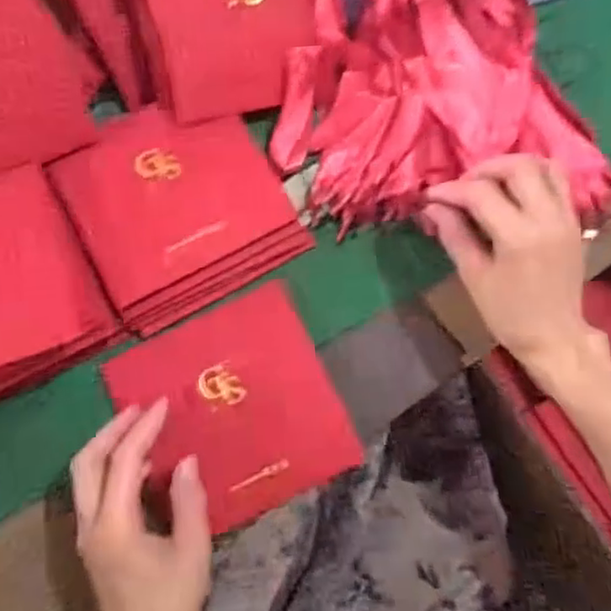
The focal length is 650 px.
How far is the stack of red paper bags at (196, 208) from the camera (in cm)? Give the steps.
Edges: (126, 115), (224, 297)
Physical size ≈ 14.9 cm
Apparent size = sqrt((224 - 126)^2 + (297 - 115)^2) = 207 px
Depth = focal length * physical size / apparent size = 650 * 14.9 / 207 = 46.8 cm
